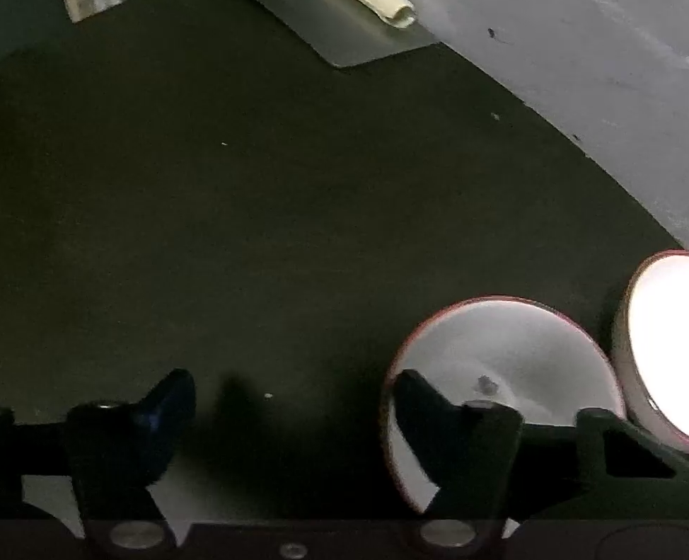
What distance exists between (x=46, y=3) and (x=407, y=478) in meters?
1.046

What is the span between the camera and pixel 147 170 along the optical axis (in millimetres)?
258

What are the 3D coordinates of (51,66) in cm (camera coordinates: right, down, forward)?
(-19.9, -14.6, 30.3)

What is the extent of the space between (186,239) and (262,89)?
111 millimetres

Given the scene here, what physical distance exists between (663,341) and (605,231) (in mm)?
81

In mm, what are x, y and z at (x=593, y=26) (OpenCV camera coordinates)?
(133, -129, 232)

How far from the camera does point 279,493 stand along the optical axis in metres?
0.185

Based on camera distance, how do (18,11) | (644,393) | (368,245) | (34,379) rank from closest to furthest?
(644,393) → (34,379) → (368,245) → (18,11)

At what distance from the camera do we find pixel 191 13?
0.335m

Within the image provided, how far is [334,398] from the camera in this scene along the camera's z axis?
20.5cm

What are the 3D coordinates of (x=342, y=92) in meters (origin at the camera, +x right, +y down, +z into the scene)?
(0.000, -0.108, 0.295)

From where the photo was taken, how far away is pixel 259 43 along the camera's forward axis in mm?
316

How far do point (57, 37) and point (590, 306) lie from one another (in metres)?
0.390

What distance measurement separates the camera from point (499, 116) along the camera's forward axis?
293 millimetres

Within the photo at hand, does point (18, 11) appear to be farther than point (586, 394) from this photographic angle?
Yes

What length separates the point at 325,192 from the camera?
0.256 metres

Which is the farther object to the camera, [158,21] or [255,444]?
[158,21]

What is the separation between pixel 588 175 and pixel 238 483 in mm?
239

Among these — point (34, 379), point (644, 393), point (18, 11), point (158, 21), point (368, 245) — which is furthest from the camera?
point (18, 11)

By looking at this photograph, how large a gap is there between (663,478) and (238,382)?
0.163m

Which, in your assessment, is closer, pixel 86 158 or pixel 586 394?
pixel 586 394

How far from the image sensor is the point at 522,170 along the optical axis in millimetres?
272

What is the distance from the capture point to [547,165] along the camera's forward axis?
27.5 cm
